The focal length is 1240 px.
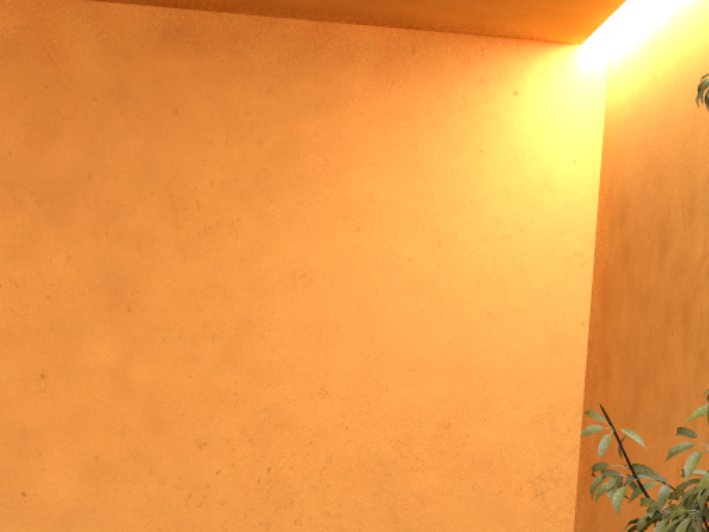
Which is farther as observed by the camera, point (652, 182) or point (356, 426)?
point (356, 426)

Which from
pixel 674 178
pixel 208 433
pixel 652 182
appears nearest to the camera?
pixel 674 178

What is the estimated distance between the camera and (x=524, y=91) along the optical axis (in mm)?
5574

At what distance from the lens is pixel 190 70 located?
554cm

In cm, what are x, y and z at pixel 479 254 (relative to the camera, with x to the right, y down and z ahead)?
(56, -5, 555)

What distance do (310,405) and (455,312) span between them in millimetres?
771

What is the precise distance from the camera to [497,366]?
5.53 meters

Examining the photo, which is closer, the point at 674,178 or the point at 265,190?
the point at 674,178

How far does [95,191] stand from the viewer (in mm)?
5508

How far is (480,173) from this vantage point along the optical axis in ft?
18.2

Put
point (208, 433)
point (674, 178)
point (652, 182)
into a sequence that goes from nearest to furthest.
point (674, 178)
point (652, 182)
point (208, 433)

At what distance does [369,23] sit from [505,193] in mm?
965

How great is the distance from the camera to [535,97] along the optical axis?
5574 mm

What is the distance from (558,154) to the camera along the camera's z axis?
5.57 metres

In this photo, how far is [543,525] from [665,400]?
1473mm

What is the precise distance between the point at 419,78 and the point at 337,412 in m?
1.53

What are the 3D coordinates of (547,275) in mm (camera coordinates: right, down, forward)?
(872, 44, 5549)

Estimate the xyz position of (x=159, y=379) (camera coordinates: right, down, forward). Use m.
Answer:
(-0.86, 0.50, 5.48)

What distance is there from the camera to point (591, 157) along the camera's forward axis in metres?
5.57

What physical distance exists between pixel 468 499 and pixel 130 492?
150 cm

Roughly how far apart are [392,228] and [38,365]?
1.67 m

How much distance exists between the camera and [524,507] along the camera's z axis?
217 inches

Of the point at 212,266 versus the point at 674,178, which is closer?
the point at 674,178
